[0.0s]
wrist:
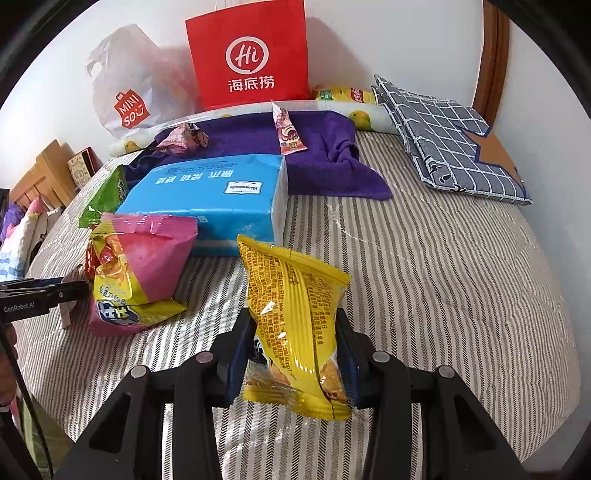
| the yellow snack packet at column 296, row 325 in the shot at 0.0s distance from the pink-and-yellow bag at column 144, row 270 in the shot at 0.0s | 111 mm |
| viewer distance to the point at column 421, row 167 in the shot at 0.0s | 266 mm |
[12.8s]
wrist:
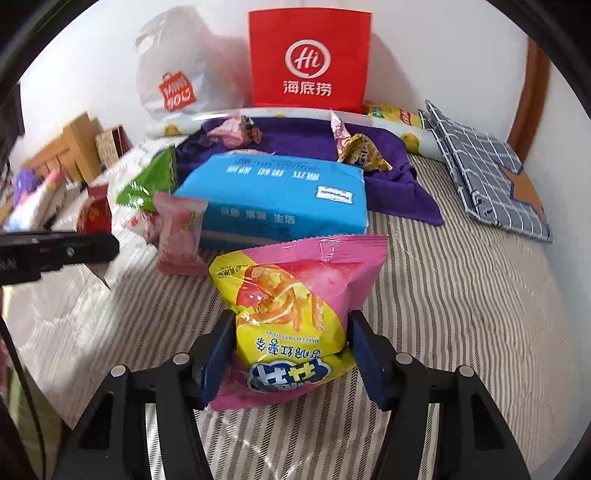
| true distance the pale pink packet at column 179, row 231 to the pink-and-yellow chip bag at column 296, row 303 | 114 mm |
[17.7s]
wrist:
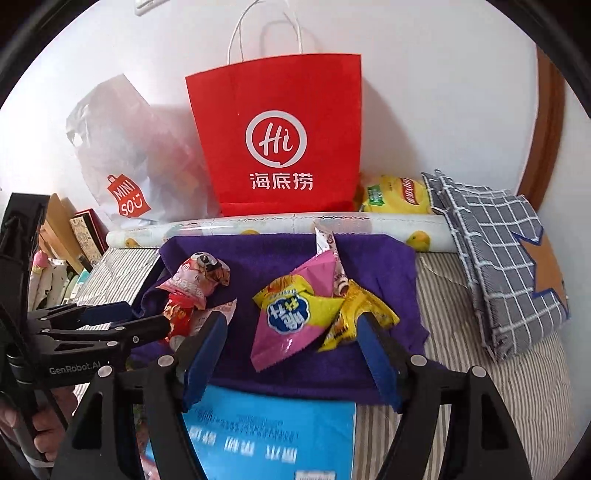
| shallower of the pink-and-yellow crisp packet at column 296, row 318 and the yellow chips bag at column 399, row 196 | the pink-and-yellow crisp packet |
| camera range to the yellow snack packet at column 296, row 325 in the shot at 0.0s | 88 mm |
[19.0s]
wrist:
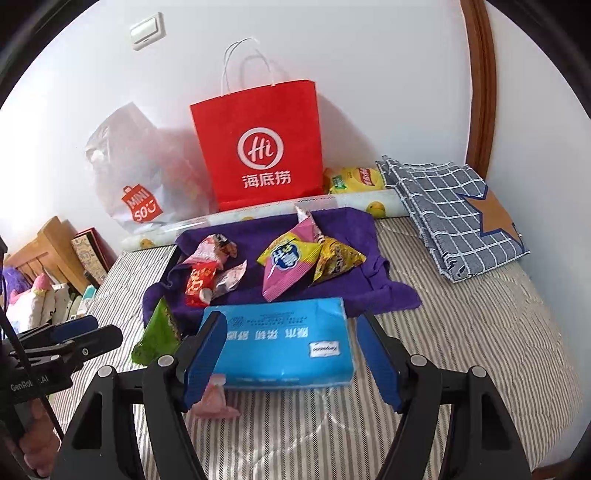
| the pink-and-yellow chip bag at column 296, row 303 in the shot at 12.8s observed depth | 100 mm |
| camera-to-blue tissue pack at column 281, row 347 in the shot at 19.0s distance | 195 mm |
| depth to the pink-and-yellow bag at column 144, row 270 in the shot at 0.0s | 130 mm |
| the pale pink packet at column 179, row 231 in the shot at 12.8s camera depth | 160 mm |
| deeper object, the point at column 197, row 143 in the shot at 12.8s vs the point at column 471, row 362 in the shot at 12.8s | the point at column 197, row 143 in the shot at 12.8s |
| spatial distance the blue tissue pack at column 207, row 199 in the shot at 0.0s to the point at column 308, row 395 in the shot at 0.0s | 143 mm |
